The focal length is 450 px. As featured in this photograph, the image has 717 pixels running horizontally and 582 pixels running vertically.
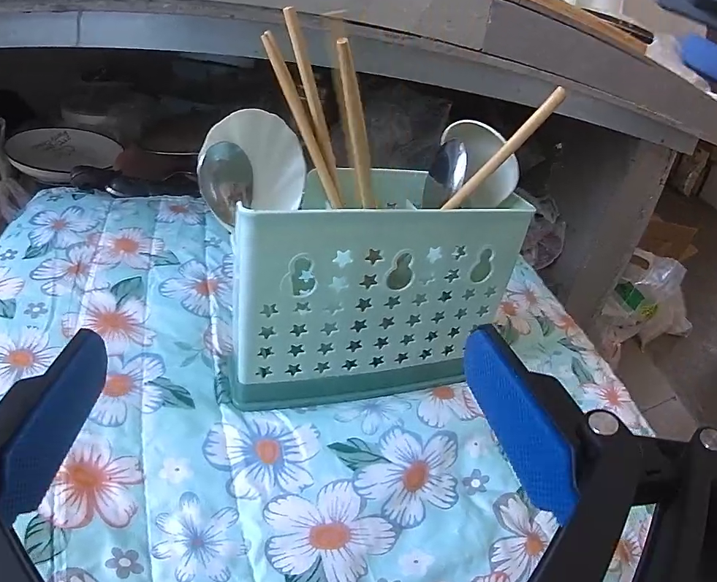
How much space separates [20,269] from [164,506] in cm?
23.5

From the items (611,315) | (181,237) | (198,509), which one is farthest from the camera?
(611,315)

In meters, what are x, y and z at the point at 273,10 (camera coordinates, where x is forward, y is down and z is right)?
(0.302, -0.222, -0.062)

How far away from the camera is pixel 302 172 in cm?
26.9

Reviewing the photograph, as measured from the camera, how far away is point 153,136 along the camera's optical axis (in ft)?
1.934

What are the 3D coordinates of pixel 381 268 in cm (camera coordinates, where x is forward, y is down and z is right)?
(25.2, -1.3, 1.3)

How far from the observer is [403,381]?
317 mm

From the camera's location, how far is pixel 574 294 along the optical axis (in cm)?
76.1

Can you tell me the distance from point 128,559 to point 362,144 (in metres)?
0.236

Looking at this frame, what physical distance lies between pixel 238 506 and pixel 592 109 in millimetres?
575

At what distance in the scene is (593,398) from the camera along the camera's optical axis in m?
0.361

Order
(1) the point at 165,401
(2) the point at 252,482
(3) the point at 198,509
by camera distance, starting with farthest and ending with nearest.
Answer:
(1) the point at 165,401 > (2) the point at 252,482 > (3) the point at 198,509

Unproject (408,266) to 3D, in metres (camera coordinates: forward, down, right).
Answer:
(0.258, -0.014, 0.029)

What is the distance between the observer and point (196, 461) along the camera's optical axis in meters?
0.237

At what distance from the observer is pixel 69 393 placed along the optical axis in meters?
0.084

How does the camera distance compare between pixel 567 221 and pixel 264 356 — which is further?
pixel 567 221

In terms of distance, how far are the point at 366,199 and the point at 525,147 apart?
619 mm

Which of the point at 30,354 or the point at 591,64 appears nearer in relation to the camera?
the point at 30,354

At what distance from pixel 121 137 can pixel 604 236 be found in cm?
84.1

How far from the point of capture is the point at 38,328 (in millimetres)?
260

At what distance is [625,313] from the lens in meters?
0.882

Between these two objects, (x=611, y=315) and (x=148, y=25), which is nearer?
(x=148, y=25)

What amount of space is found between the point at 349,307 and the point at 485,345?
0.155 m
